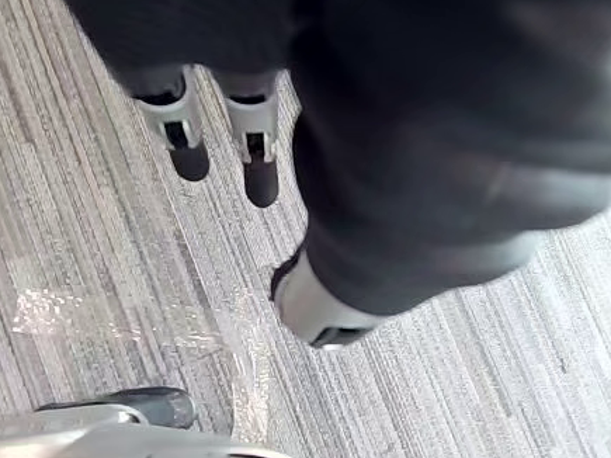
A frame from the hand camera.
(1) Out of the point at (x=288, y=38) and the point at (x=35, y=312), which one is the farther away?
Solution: The point at (x=35, y=312)
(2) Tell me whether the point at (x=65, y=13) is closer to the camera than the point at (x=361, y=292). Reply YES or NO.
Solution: NO
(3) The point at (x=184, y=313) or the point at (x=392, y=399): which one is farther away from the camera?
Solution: The point at (x=392, y=399)
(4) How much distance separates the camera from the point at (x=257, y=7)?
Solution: About 2.5 inches
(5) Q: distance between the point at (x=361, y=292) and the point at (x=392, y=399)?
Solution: About 27.0 inches
